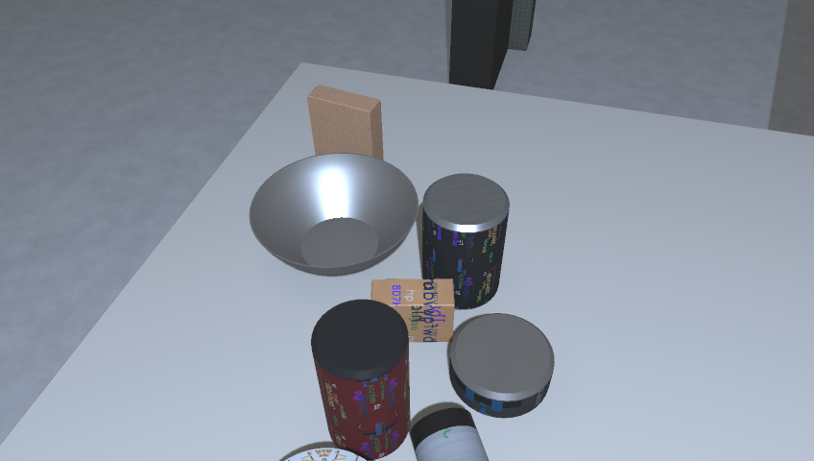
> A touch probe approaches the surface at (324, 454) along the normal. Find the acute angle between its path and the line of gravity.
60°
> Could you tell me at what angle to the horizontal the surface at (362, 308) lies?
0°
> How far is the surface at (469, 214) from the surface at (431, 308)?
8.5 centimetres
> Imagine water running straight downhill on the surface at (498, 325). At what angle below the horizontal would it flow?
0°
